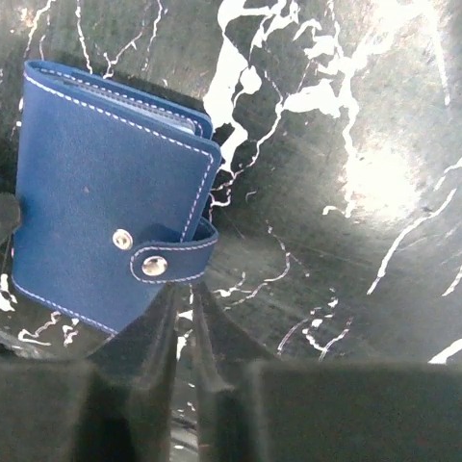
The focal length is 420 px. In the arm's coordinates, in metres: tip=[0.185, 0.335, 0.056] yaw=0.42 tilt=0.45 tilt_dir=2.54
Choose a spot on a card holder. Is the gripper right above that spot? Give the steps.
Card holder: pixel (118, 156)
Going straight down, the gripper lands at: (175, 268)
Error right in the picture ≈ -0.022 m
Error up in the picture ≈ 0.041 m
Picture right, in the arm's axes = (cos(yaw), sin(yaw)) = (cos(0.42), sin(0.42)) = (0.913, 0.408)
Picture up, in the arm's axes = (-sin(yaw), cos(yaw)) = (-0.408, 0.913)
Move = error right × picture right + error up × picture up = -0.022 × (0.913, 0.408) + 0.041 × (-0.408, 0.913) = (-0.037, 0.028) m
New position = tip + move = (0.185, 0.335) + (-0.037, 0.028) = (0.148, 0.363) m
Distance to move = √((-0.037)² + 0.028²) = 0.046 m
Lined up (within 0.02 m)? 0.046 ≥ 0.02, so no
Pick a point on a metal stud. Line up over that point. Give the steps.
Metal stud: pixel (156, 265)
Going straight down, the gripper lands at: (175, 268)
Error right in the picture ≈ -0.007 m
Error up in the picture ≈ 0.002 m
Picture right, in the arm's axes = (cos(yaw), sin(yaw)) = (cos(0.42), sin(0.42)) = (0.913, 0.408)
Picture up, in the arm's axes = (-sin(yaw), cos(yaw)) = (-0.408, 0.913)
Move = error right × picture right + error up × picture up = -0.007 × (0.913, 0.408) + 0.002 × (-0.408, 0.913) = (-0.007, -0.001) m
New position = tip + move = (0.185, 0.335) + (-0.007, -0.001) = (0.178, 0.334) m
Distance to move = √((-0.007)² + (-0.001)²) = 0.007 m
Lined up before moving (within 0.02 m)? 0.007 < 0.02, so yes
